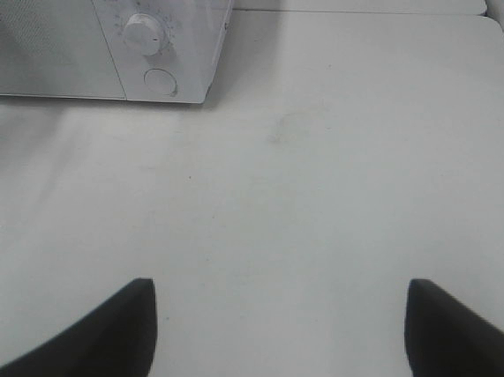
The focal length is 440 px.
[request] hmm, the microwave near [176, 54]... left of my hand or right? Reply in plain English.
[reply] For alignment with the microwave near [176, 54], the direction of travel is left.
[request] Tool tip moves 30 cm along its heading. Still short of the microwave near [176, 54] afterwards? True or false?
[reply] true
